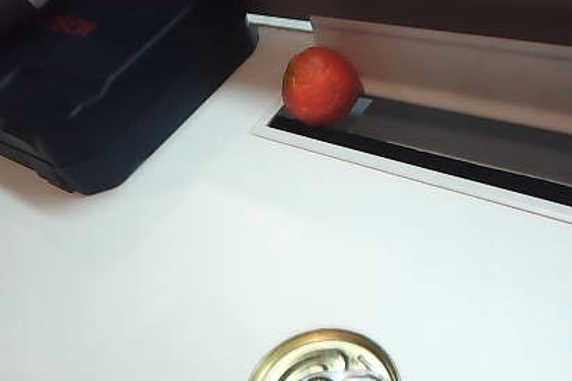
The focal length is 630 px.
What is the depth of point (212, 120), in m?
0.675
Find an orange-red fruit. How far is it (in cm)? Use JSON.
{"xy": [322, 82], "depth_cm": 56.7}
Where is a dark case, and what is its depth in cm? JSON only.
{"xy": [80, 60], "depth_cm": 65.2}
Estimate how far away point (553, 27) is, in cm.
49.6
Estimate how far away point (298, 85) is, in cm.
57.5
